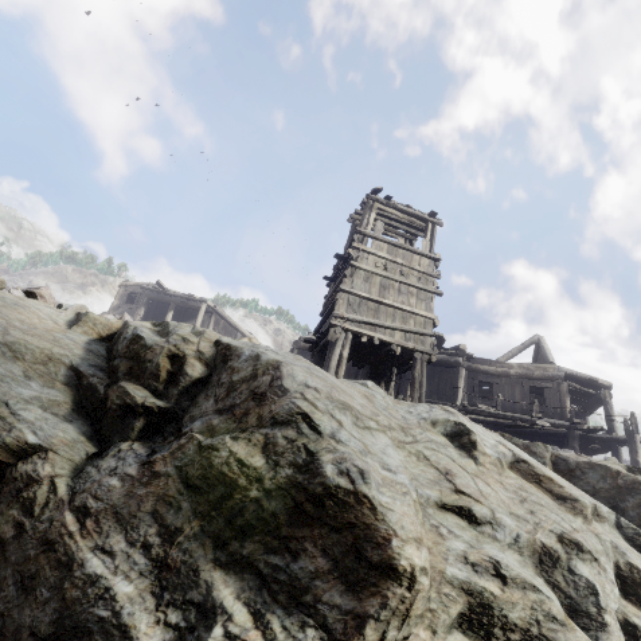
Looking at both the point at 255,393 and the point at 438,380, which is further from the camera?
the point at 438,380

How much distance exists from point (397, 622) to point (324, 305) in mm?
14795

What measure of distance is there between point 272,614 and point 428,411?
4131 mm

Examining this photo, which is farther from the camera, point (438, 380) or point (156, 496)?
point (438, 380)

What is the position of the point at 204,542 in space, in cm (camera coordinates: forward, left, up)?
(375, 98, -190)

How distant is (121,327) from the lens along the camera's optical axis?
6793 mm

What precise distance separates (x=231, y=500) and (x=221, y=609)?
0.79 m

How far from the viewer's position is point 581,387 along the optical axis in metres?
21.5

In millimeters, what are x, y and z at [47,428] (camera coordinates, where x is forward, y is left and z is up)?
(5082, 3088, -1232)

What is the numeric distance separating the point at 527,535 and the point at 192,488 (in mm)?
3873

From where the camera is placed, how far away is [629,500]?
26.6 feet

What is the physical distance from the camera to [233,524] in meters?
3.74

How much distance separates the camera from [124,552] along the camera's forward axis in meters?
3.78

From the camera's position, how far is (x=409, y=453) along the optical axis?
5414mm

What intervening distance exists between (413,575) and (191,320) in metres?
33.4

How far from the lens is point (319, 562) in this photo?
3449 millimetres

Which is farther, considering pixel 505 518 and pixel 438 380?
pixel 438 380

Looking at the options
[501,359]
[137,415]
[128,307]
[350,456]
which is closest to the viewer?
[350,456]

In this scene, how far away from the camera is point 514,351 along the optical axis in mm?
24890

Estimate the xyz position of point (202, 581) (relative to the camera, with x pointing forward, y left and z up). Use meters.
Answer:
(3.57, 0.95, -2.12)

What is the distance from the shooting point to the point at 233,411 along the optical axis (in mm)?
4795

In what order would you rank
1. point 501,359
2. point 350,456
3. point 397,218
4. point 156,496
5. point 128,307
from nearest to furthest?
point 350,456 < point 156,496 < point 397,218 < point 501,359 < point 128,307

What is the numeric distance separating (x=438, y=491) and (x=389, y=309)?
10.3 metres
